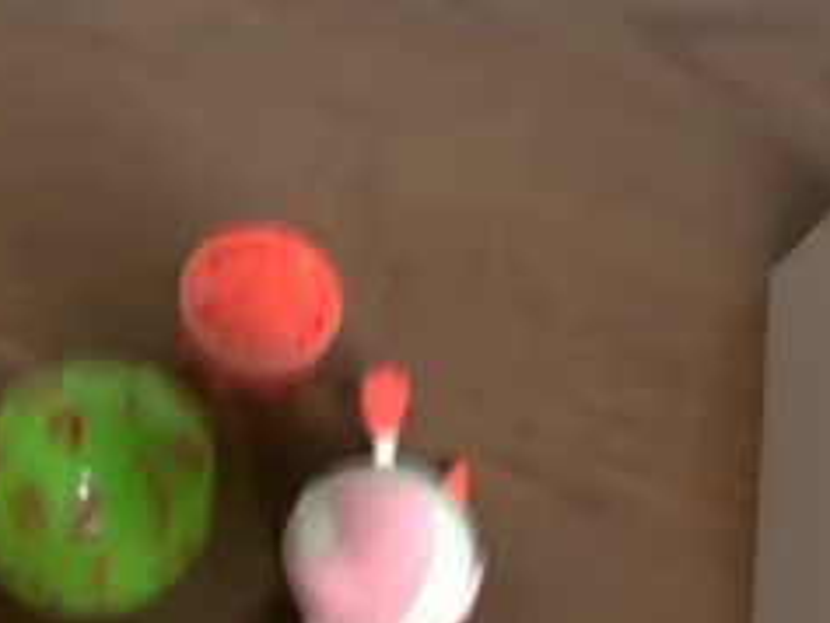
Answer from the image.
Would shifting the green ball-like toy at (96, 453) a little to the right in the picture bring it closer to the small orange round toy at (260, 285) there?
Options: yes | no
yes
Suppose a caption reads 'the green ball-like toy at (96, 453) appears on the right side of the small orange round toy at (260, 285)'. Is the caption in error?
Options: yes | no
yes
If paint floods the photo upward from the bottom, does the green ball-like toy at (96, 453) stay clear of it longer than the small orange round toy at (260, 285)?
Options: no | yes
no
